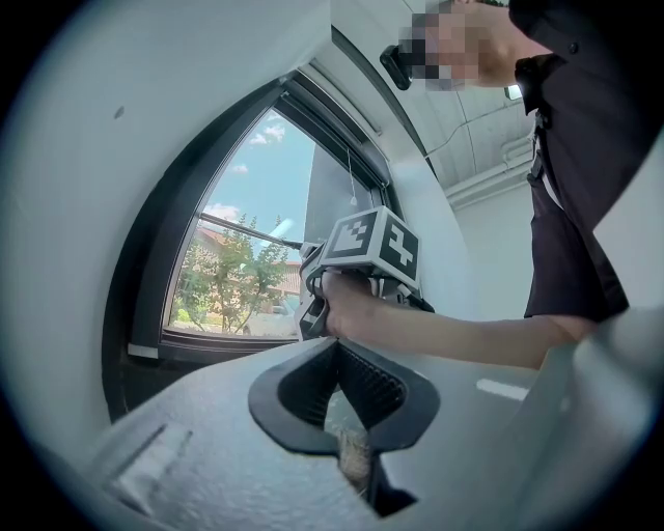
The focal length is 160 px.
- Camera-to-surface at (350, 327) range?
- approx. 0.146 m
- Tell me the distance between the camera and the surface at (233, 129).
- approx. 0.208 m
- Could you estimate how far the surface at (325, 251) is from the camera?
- approx. 0.169 m
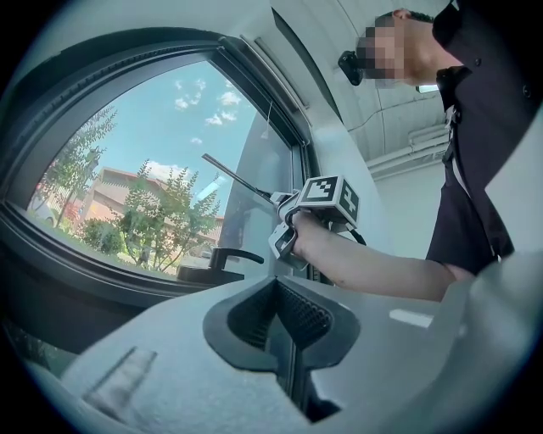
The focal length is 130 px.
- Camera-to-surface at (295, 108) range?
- approx. 1.043 m
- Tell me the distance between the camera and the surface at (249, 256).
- approx. 0.247 m
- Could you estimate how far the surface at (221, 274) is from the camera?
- approx. 0.191 m
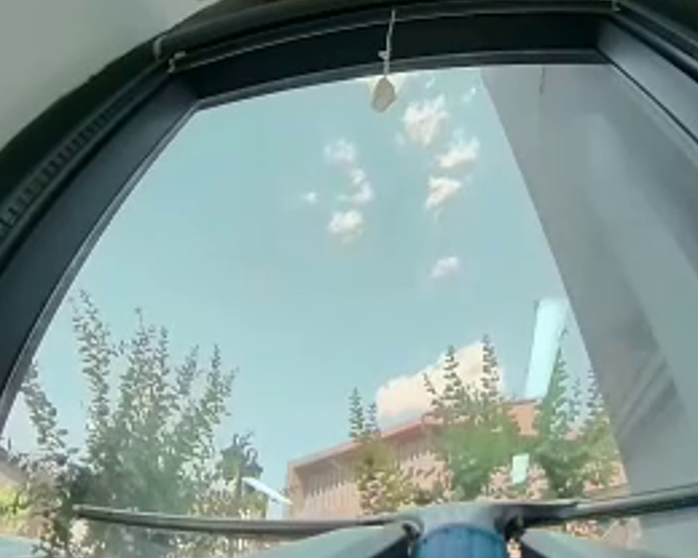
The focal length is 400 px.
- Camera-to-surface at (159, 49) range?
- approx. 0.607 m
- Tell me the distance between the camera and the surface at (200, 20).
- approx. 0.744 m
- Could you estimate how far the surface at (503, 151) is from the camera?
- approx. 0.507 m
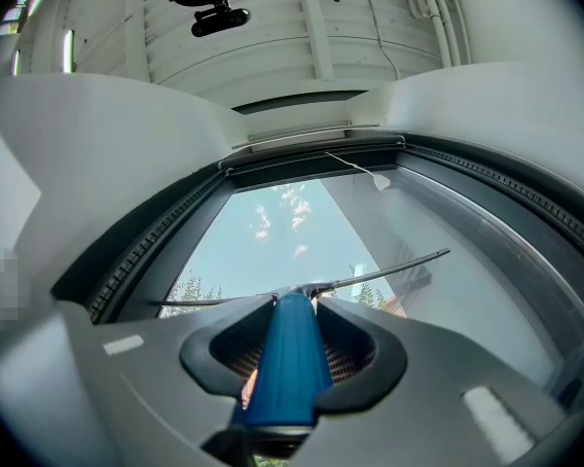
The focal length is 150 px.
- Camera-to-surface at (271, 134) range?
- approx. 0.999 m
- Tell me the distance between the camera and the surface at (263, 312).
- approx. 0.097 m
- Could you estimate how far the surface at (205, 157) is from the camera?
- approx. 0.428 m
